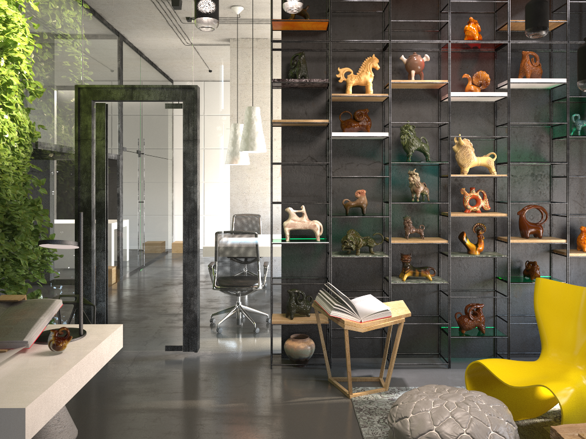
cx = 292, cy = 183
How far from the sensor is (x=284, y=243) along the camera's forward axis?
13.8 feet

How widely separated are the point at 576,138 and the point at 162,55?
12.2 feet

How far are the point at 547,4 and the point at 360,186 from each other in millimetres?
2119

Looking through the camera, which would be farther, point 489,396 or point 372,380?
point 372,380

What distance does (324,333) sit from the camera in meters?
4.49

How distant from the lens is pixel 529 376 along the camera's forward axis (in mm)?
3121

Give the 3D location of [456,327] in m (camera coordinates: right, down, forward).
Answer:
(1.45, 1.29, 4.50)

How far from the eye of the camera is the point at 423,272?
4.30 m

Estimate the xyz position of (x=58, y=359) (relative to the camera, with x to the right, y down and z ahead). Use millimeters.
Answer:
(-981, 741, 2118)

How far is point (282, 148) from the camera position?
14.7ft

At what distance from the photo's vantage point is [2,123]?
4.03 metres

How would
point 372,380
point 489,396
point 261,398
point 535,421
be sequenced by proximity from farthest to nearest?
point 372,380 > point 261,398 > point 535,421 > point 489,396

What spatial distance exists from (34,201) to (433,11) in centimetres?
391

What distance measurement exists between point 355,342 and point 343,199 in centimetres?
127

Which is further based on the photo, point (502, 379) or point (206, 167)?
point (206, 167)

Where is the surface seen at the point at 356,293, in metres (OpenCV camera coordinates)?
(0.57, 0.98, 4.49)

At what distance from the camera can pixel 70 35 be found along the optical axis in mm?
4528

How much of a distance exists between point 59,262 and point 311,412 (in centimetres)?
261

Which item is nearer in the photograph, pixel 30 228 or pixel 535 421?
pixel 535 421

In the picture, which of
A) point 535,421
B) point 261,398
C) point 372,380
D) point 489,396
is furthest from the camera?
point 372,380

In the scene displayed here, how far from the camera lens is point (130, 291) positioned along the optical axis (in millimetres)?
4560

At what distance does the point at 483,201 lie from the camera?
14.3ft

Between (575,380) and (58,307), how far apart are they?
2.95 m
